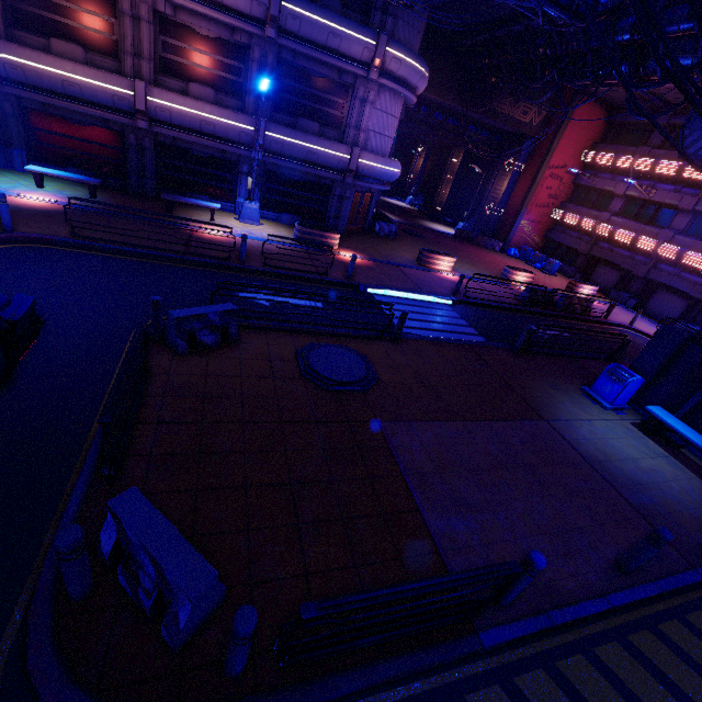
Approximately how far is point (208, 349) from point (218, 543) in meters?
4.64

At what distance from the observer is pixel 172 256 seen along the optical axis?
1215 cm

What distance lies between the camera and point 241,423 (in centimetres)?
648

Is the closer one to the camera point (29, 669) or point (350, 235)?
point (29, 669)

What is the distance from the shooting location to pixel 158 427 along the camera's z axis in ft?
19.5

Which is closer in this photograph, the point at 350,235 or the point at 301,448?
the point at 301,448

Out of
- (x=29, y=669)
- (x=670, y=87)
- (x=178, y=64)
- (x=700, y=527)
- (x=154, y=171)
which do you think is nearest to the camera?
(x=29, y=669)

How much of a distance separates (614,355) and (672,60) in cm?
1548

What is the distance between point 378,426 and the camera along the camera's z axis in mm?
7434

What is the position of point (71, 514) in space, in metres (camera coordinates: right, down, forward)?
(-3.54, 2.08, 4.45)

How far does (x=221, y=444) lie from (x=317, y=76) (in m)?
18.6

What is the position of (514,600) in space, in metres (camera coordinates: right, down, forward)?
(2.34, 3.56, 5.01)

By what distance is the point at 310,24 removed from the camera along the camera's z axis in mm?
15047

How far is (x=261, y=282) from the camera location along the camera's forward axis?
41.8ft

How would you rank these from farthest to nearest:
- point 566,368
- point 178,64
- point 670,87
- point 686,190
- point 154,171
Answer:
point 686,190 > point 670,87 > point 154,171 > point 178,64 > point 566,368

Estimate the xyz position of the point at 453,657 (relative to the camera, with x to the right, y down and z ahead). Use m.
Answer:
(1.24, 3.70, 4.24)

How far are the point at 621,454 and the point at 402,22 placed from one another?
67.0 feet

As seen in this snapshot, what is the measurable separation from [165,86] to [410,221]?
23.7 metres

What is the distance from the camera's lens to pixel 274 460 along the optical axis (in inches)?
236

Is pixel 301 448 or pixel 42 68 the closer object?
pixel 301 448

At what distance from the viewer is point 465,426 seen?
824cm

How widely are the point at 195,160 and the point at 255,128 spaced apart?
142 inches

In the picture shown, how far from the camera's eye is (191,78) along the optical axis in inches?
626
